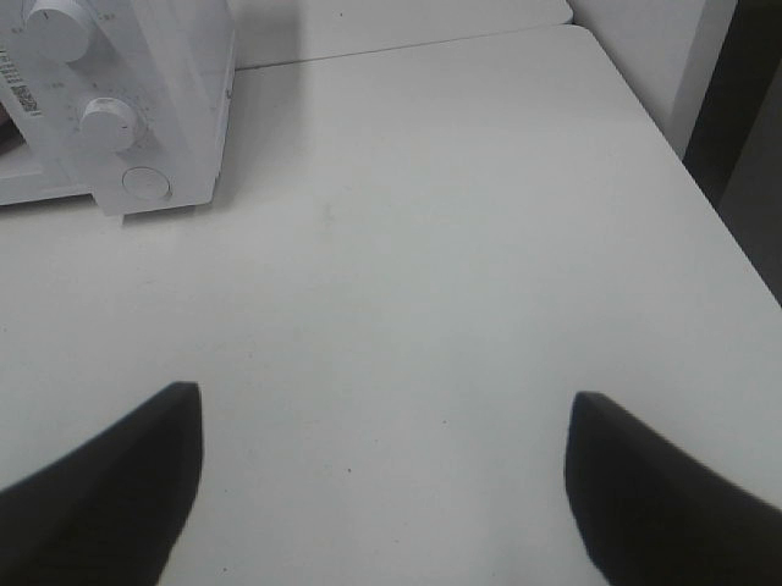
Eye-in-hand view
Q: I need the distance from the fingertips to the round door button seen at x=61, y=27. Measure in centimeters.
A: 38.3
